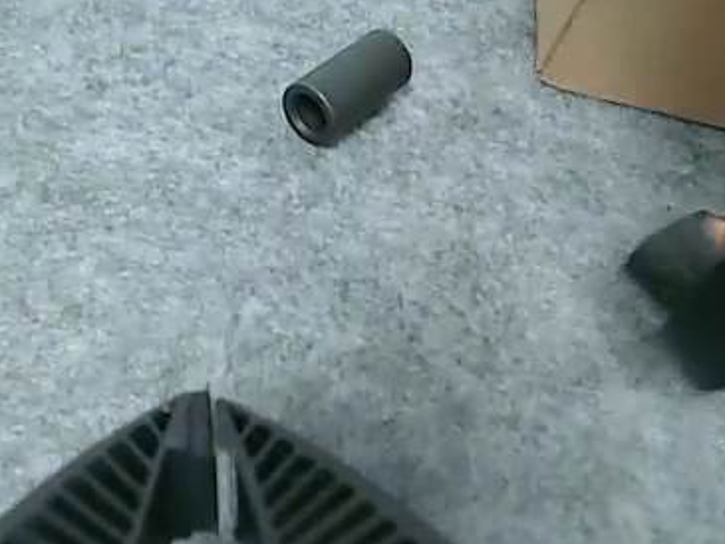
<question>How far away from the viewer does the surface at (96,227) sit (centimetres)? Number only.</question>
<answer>17.2</answer>
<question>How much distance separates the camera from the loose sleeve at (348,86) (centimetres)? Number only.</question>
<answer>19.1</answer>
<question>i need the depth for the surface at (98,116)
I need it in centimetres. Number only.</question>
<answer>18.4</answer>
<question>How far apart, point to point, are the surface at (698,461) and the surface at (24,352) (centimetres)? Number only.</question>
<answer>13.1</answer>
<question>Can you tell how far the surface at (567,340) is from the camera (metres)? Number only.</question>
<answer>0.187</answer>
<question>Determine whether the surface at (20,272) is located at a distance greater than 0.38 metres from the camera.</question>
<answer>nope</answer>
